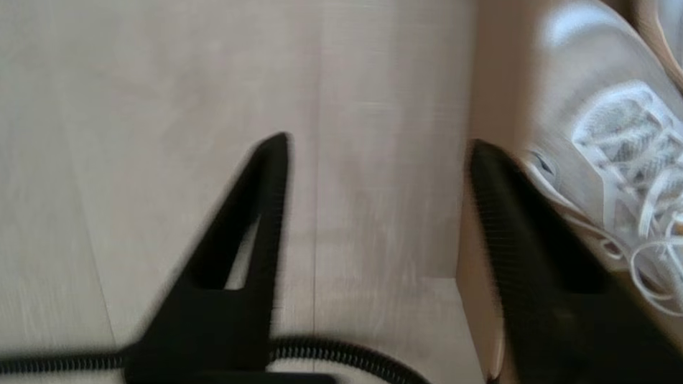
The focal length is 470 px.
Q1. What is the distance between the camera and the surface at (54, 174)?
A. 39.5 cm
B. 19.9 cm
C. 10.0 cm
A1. A. 39.5 cm

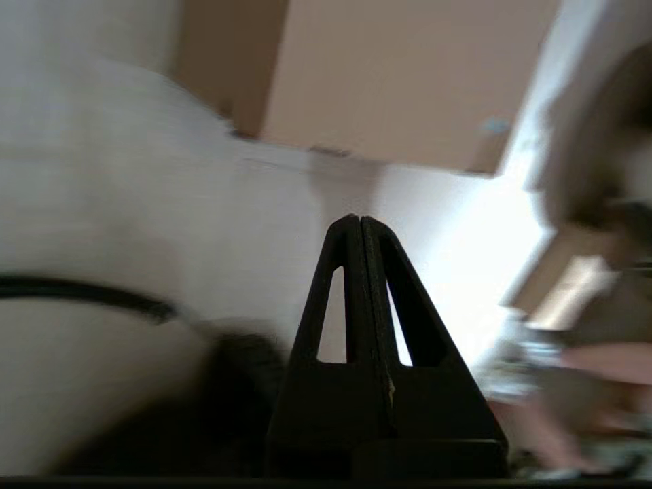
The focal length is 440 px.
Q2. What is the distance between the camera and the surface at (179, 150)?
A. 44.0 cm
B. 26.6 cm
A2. A. 44.0 cm

